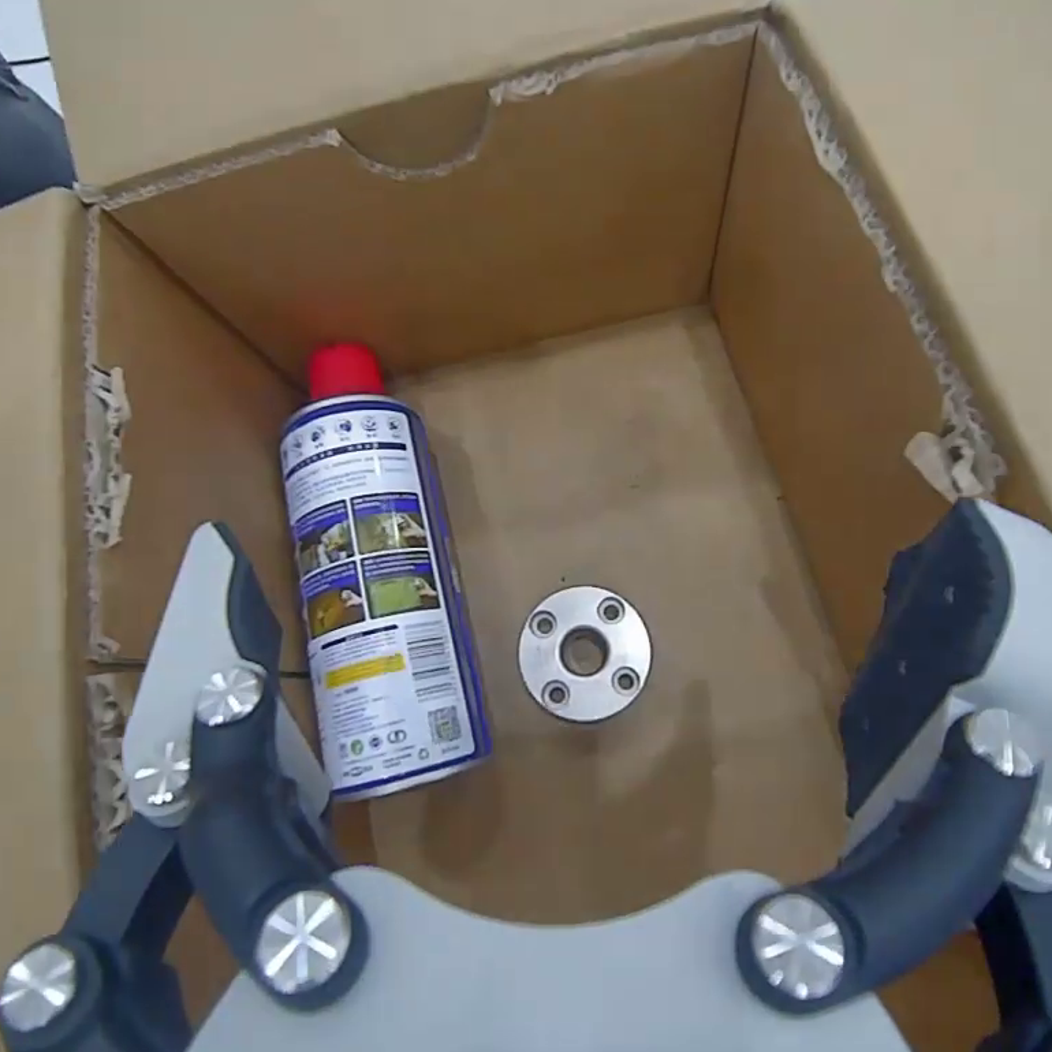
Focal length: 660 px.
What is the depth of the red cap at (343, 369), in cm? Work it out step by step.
Actual span ~ 3.1 cm
Edge pixels: (308, 373), (379, 366)
Span in the image = sqrt((379 - 308)**2 + (373 - 366)**2) = 71 px
Distance = focal length * actual span / span in the image = 660 * 3.1 / 71 = 28.8 cm
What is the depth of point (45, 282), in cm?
18.3
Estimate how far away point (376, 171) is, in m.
0.212
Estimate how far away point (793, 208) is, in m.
0.209
